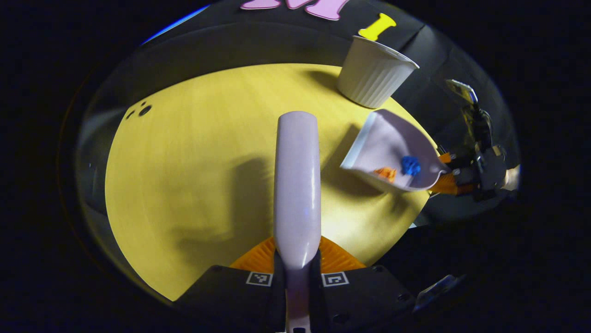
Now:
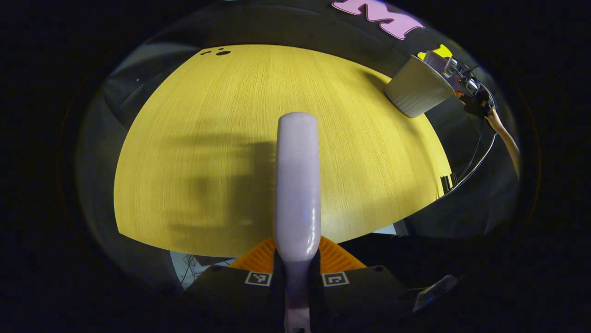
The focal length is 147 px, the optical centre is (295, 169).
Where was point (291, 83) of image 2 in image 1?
[218, 128]
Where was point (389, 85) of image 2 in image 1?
[341, 77]
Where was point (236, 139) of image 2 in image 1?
[188, 233]
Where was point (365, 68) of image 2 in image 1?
[307, 66]
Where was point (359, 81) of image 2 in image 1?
[302, 85]
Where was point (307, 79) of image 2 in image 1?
[236, 113]
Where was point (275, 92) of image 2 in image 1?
[203, 150]
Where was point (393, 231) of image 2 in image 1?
hidden
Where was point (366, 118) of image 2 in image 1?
[325, 137]
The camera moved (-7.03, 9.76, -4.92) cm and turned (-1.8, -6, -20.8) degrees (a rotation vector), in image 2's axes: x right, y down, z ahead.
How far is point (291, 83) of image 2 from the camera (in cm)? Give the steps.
In image 1: (218, 128)
Lens distortion: too large to triangulate
Depth by eye ≈ 30.6 cm
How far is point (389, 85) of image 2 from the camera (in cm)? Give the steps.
In image 1: (341, 77)
Lens distortion: too large to triangulate
Depth by eye ≈ 38.8 cm
